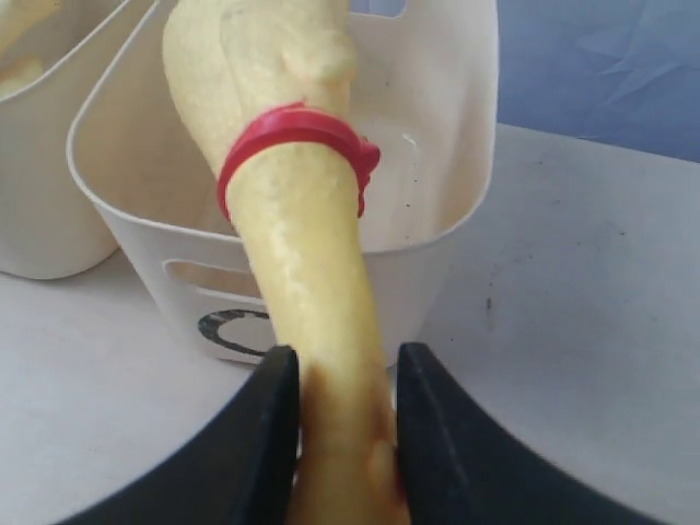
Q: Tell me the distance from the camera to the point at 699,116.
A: 516 mm
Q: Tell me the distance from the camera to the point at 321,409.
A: 110 mm
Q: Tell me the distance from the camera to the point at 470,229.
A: 387 mm
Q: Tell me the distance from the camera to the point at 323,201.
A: 140 mm
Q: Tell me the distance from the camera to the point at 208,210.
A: 375 mm
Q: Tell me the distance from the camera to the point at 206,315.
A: 265 mm
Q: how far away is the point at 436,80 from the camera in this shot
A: 383 mm
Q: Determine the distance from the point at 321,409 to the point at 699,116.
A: 550 mm
